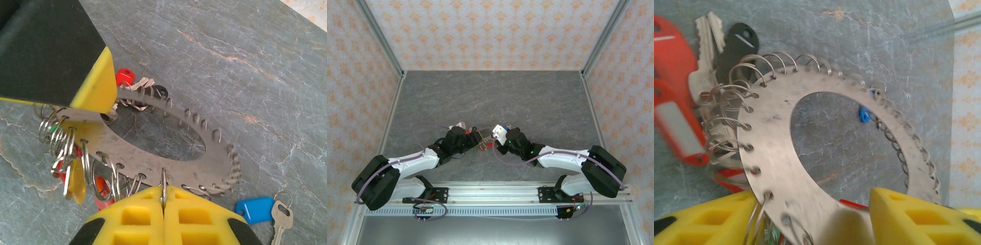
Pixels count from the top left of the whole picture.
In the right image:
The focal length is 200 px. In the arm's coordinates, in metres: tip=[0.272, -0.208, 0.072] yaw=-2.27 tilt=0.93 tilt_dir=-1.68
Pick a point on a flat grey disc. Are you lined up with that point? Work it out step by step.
Flat grey disc: at (781, 153)
Going straight down, the gripper lands at: (817, 197)
Offset right in the picture ≈ -0.011 m
Offset up in the picture ≈ 0.021 m
Picture right, in the arm's axes = (cos(yaw), sin(yaw)) = (cos(-2.27), sin(-2.27)) = (-0.644, -0.765)
Picture up, in the arm's axes = (-sin(yaw), cos(yaw)) = (0.765, -0.644)
Move = offset right × picture right + offset up × picture up = -0.011 × (-0.644, -0.765) + 0.021 × (0.765, -0.644) = (0.023, -0.005) m
New position = tip + move = (0.272, -0.208) + (0.023, -0.005) = (0.295, -0.213) m
Length of the move = √(0.023² + (-0.005)²) = 0.024 m
Lined up (within 0.02 m)? 0.024 ≥ 0.02, so no
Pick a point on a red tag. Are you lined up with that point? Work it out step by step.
Red tag: at (674, 117)
Going straight down, the gripper lands at: (817, 197)
Offset right in the picture ≈ -0.042 m
Offset up in the picture ≈ 0.039 m
Picture right, in the arm's axes = (cos(yaw), sin(yaw)) = (cos(-2.27), sin(-2.27)) = (-0.644, -0.765)
Picture up, in the arm's axes = (-sin(yaw), cos(yaw)) = (0.765, -0.644)
Move = offset right × picture right + offset up × picture up = -0.042 × (-0.644, -0.765) + 0.039 × (0.765, -0.644) = (0.057, 0.007) m
New position = tip + move = (0.272, -0.208) + (0.057, 0.007) = (0.329, -0.201) m
Length of the move = √(0.057² + 0.007²) = 0.057 m
Lined up (within 0.02 m)? 0.057 ≥ 0.02, so no
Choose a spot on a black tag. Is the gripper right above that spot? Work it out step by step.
Black tag: at (738, 41)
Going straight down, the gripper lands at: (817, 197)
Offset right in the picture ≈ -0.008 m
Offset up in the picture ≈ 0.090 m
Picture right, in the arm's axes = (cos(yaw), sin(yaw)) = (cos(-2.27), sin(-2.27)) = (-0.644, -0.765)
Picture up, in the arm's axes = (-sin(yaw), cos(yaw)) = (0.765, -0.644)
Move = offset right × picture right + offset up × picture up = -0.008 × (-0.644, -0.765) + 0.090 × (0.765, -0.644) = (0.074, -0.052) m
New position = tip + move = (0.272, -0.208) + (0.074, -0.052) = (0.346, -0.260) m
Length of the move = √(0.074² + (-0.052)²) = 0.090 m
Lined up (within 0.02 m)? 0.090 ≥ 0.02, so no
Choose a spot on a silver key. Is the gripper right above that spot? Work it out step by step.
Silver key: at (705, 46)
Going straight down, the gripper lands at: (817, 197)
Offset right in the picture ≈ -0.026 m
Offset up in the picture ≈ 0.082 m
Picture right, in the arm's axes = (cos(yaw), sin(yaw)) = (cos(-2.27), sin(-2.27)) = (-0.644, -0.765)
Picture up, in the arm's axes = (-sin(yaw), cos(yaw)) = (0.765, -0.644)
Move = offset right × picture right + offset up × picture up = -0.026 × (-0.644, -0.765) + 0.082 × (0.765, -0.644) = (0.079, -0.033) m
New position = tip + move = (0.272, -0.208) + (0.079, -0.033) = (0.351, -0.241) m
Length of the move = √(0.079² + (-0.033)²) = 0.086 m
Lined up (within 0.02 m)? 0.086 ≥ 0.02, so no
